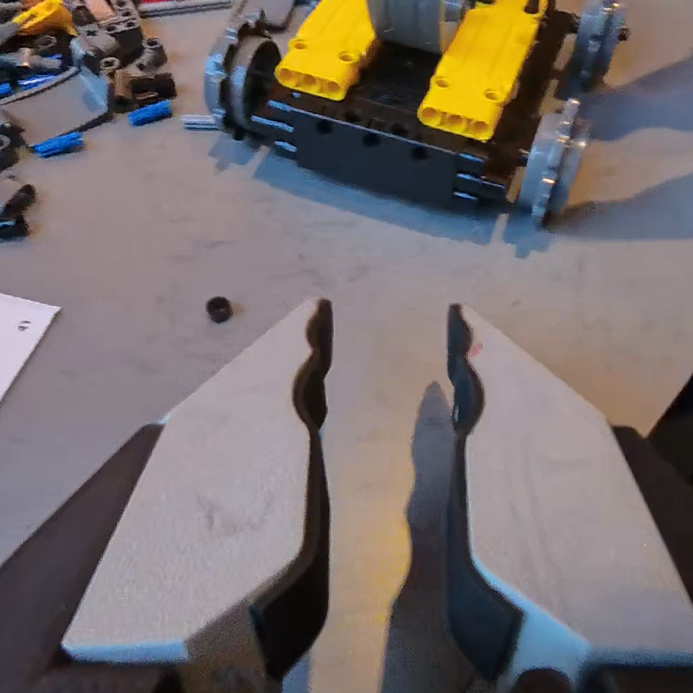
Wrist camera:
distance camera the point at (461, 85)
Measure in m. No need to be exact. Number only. 0.18
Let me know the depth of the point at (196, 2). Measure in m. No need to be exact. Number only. 0.27
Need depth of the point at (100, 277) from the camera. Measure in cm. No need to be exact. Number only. 20
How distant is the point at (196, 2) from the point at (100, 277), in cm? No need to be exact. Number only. 15
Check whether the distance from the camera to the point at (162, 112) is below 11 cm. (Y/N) N
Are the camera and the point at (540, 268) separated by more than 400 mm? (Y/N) N
